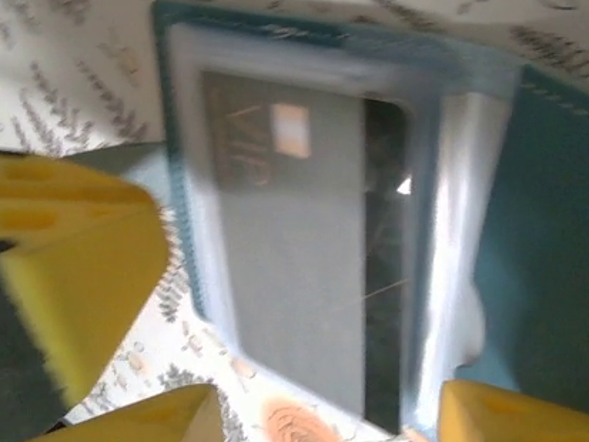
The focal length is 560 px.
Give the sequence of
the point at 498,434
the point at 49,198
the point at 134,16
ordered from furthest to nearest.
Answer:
the point at 134,16 → the point at 49,198 → the point at 498,434

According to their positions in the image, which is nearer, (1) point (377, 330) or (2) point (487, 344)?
(2) point (487, 344)

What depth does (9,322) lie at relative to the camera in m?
0.099

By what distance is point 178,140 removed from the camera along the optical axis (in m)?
0.153

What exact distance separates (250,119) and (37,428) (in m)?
0.075

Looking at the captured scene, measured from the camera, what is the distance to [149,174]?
0.174m

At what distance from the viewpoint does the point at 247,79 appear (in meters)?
0.121

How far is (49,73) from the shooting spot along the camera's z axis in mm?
194

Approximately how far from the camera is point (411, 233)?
0.365ft

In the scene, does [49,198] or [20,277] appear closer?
[20,277]

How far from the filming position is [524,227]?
0.094 meters

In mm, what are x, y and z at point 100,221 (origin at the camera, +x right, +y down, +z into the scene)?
(-39, 0, 113)

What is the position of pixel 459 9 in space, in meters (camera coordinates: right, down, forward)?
(0.030, -0.038, 0.097)

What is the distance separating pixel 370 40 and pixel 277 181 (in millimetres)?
38

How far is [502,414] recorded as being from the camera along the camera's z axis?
0.253ft

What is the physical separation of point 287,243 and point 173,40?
5.6cm

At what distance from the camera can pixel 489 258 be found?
0.337 ft

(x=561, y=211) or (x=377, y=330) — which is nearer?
(x=561, y=211)

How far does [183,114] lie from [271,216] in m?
0.036

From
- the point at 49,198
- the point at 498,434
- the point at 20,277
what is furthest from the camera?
the point at 49,198

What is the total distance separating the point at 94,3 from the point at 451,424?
14.7 centimetres

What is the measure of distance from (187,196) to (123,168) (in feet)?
0.076

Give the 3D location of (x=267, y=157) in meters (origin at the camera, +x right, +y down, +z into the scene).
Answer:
(-0.006, -0.014, 0.126)
